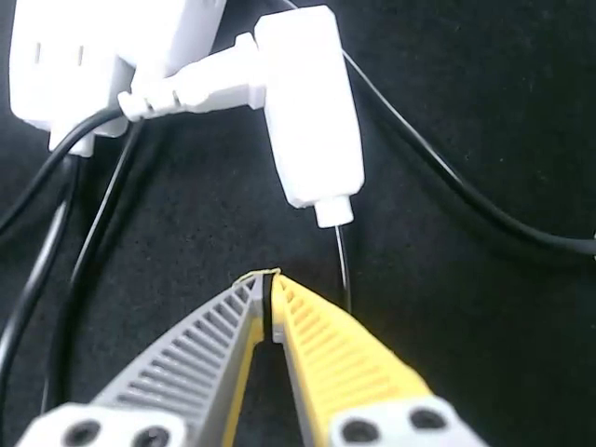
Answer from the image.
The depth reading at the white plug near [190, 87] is 11.0 cm.
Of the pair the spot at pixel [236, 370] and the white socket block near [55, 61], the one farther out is the white socket block near [55, 61].
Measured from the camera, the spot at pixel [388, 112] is 13.5 cm away.
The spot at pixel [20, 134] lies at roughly 13.3 cm from the camera.
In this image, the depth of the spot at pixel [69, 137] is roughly 12.0 cm.
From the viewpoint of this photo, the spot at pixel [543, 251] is 13.3 cm away.
